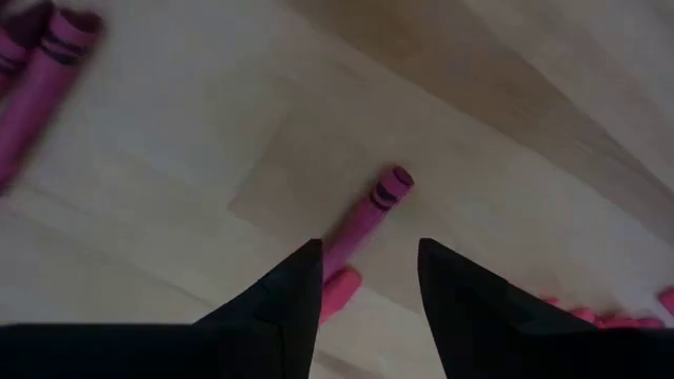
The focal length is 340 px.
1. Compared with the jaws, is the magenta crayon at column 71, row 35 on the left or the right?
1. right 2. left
2
